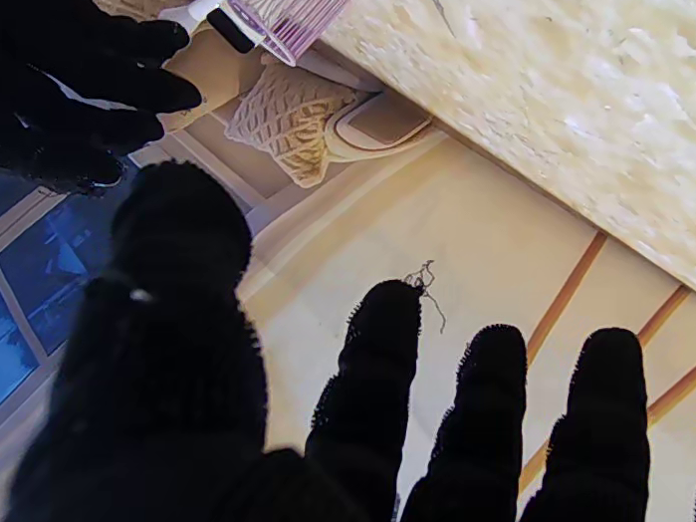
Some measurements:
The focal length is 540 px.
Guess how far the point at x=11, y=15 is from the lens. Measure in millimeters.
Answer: 257 mm
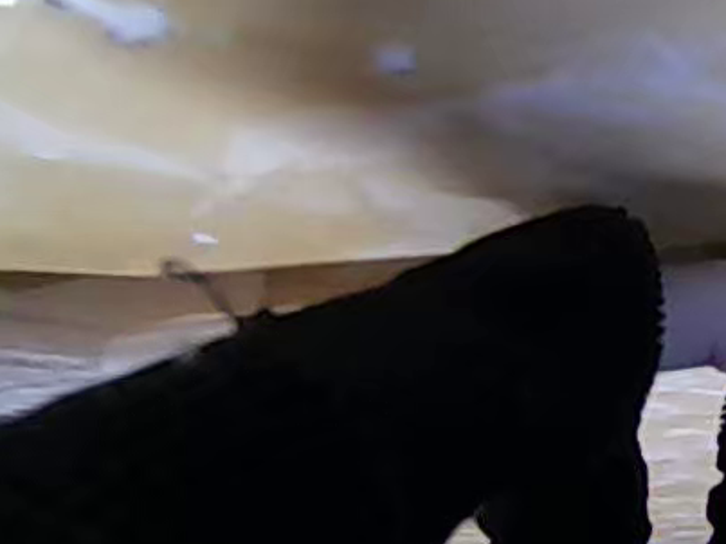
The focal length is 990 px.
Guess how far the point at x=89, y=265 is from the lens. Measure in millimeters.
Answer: 120 mm
